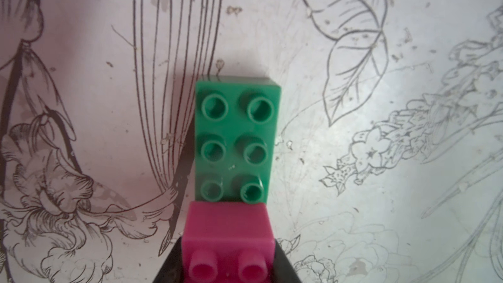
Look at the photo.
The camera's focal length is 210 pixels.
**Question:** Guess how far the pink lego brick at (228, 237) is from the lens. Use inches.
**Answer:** 2.9 inches

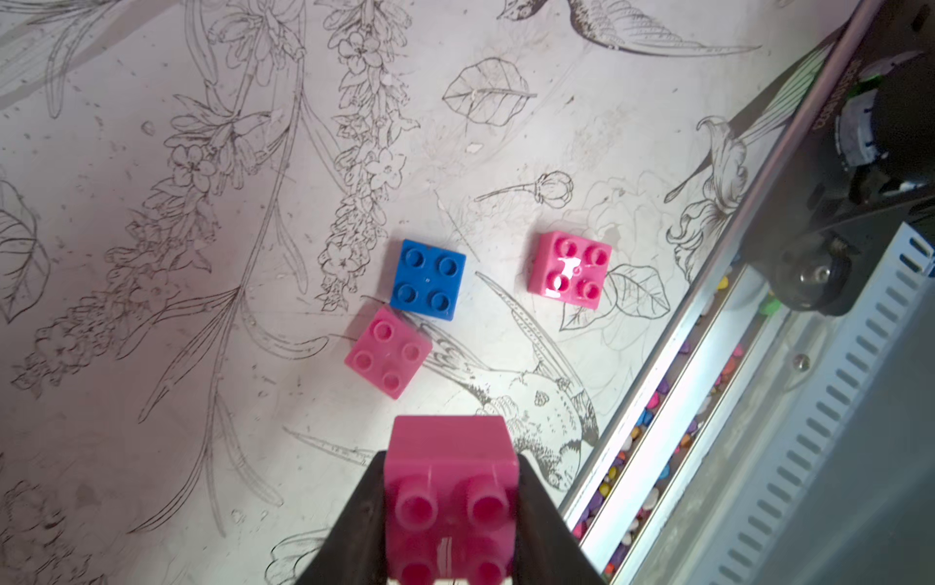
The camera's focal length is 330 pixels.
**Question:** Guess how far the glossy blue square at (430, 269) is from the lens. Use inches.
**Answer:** 6.3 inches

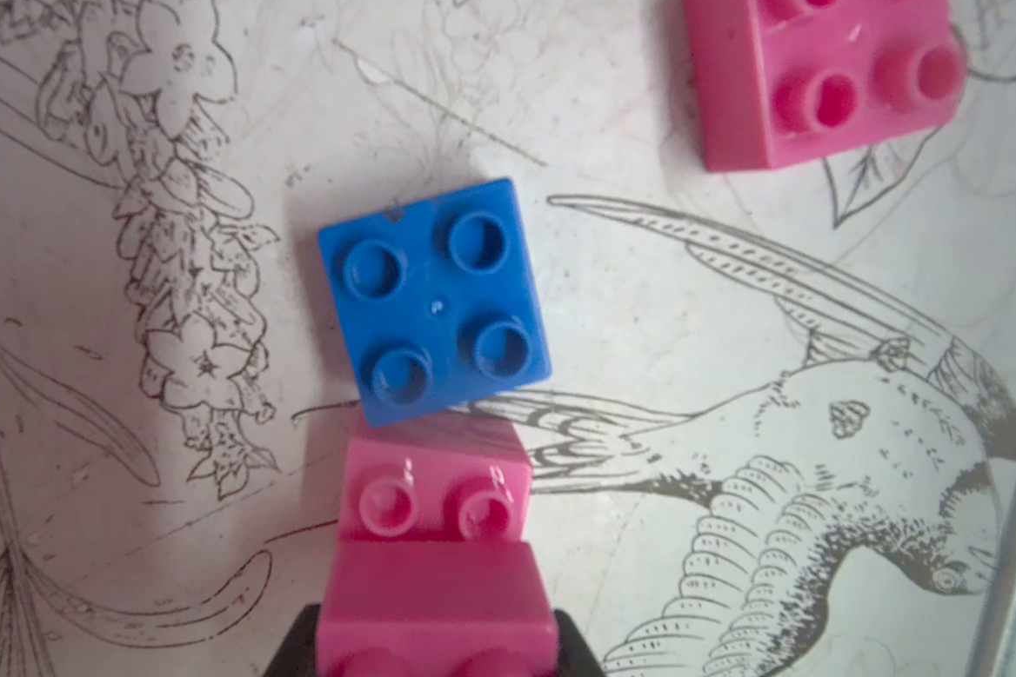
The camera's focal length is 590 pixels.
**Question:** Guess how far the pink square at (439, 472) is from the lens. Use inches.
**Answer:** 3.6 inches

